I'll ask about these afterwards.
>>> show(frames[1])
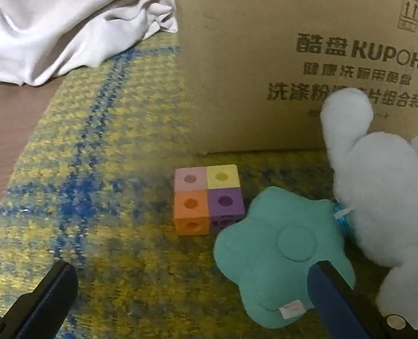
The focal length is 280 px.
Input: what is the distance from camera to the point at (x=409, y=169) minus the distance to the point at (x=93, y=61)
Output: -23.7 cm
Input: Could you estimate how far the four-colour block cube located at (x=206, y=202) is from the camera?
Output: 16.1 cm
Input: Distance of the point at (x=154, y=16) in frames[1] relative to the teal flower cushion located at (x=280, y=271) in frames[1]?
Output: 45.0 cm
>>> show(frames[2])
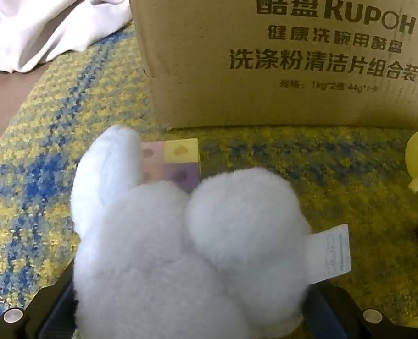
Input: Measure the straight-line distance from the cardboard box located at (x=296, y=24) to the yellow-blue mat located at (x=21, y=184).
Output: 21.2 cm
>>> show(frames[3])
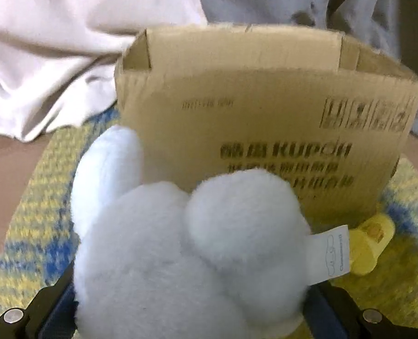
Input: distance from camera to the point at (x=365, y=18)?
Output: 36.3 cm
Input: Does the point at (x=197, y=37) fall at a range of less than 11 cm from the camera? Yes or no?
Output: no
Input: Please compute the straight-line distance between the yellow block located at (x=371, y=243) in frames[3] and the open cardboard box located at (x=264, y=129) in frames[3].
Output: 12.9 cm
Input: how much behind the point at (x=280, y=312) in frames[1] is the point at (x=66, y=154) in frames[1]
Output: 11.6 cm
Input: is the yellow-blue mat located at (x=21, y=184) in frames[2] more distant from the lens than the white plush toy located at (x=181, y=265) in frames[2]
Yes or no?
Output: yes
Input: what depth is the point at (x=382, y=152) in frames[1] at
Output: 13.2 cm
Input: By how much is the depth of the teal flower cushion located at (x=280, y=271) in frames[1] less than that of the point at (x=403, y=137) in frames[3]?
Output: 7.3 cm
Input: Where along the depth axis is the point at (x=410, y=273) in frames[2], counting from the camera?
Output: 11.6 cm
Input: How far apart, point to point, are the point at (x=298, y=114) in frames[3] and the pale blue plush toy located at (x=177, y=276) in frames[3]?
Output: 14.6 cm
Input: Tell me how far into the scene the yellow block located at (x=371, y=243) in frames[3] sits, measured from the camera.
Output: 19.8 cm
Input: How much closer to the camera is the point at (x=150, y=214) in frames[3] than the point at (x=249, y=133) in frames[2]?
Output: 10.9 cm
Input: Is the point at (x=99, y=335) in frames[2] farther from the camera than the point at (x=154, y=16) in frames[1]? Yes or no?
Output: no
